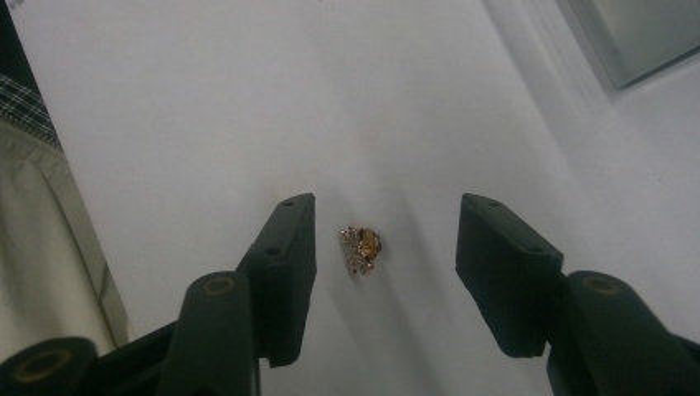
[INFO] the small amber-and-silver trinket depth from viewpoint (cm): 12
